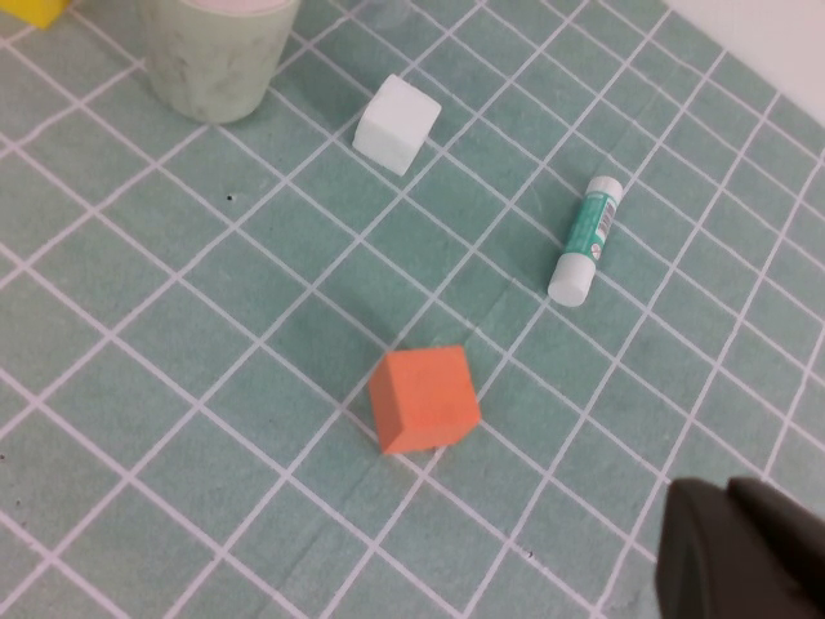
**Question:** For a two-finger grasp, how wide is the glue stick? Roughly is fine.
**Answer:** 2 cm or so.

